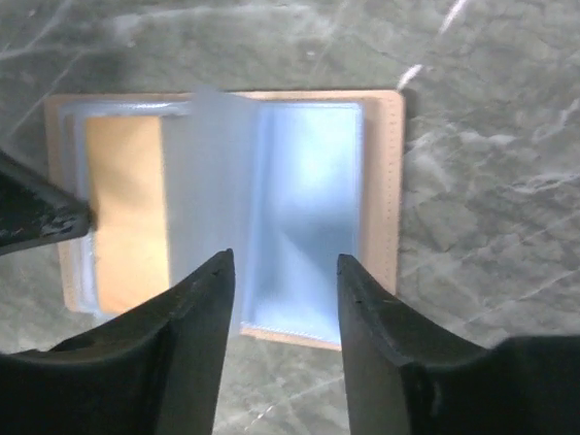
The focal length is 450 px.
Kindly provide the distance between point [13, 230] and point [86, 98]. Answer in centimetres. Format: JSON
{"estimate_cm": 6.8}
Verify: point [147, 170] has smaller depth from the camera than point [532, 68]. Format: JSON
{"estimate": false}
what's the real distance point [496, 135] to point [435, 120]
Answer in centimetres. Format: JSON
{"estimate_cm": 2.3}
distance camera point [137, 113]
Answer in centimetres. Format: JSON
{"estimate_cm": 18.1}
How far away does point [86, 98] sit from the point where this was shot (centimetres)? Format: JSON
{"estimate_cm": 20.2}
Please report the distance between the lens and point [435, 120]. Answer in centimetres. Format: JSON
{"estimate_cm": 16.6}
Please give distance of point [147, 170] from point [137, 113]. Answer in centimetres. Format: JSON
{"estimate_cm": 2.3}
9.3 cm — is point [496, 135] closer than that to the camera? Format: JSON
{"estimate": false}
